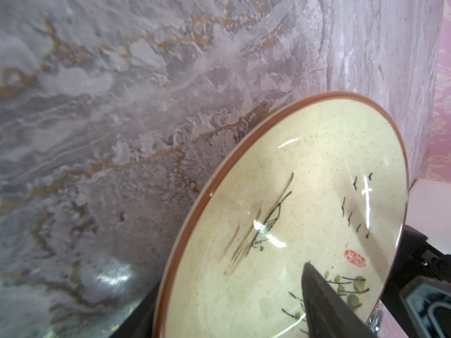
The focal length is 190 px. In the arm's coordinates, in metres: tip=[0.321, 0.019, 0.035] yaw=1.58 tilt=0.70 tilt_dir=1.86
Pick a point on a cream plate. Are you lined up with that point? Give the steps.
Cream plate: at (302, 197)
Where the gripper would land if lowered vertically: (229, 259)
Gap right in the image ≈ 0.057 m
Gap up in the image ≈ 0.018 m
Image right, in the arm's axes = (cos(yaw), sin(yaw)) = (cos(1.58), sin(1.58)) = (-0.009, 1.000)
Image up, in the arm's axes = (-sin(yaw), cos(yaw)) = (-1.000, -0.009)
Move = gap right × image right + gap up × image up = 0.057 × (-0.009, 1.000) + 0.018 × (-1.000, -0.009) = (-0.019, 0.057) m
Target = tip + move = (0.321, 0.019) + (-0.019, 0.057) = (0.302, 0.076) m
Length of the move = √((-0.019)² + 0.057²) = 0.060 m
Lined up (within 0.02 m)? 0.060 ≥ 0.02, so no
